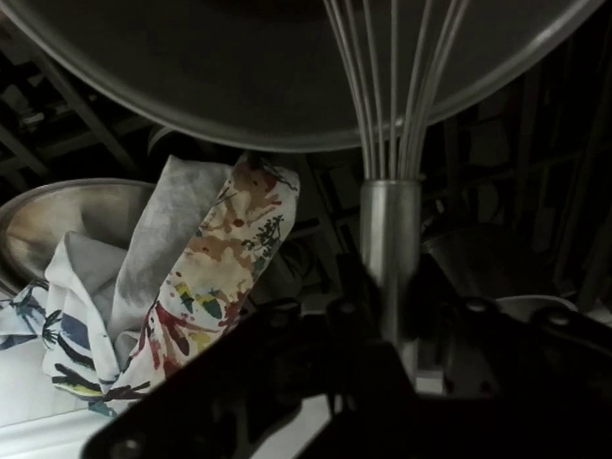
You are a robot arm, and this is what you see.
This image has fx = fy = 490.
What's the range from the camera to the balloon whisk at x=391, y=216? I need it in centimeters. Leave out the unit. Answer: 15.1
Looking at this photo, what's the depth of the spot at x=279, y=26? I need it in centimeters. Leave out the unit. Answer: 21.1
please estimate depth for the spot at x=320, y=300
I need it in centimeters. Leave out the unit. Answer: 49.4
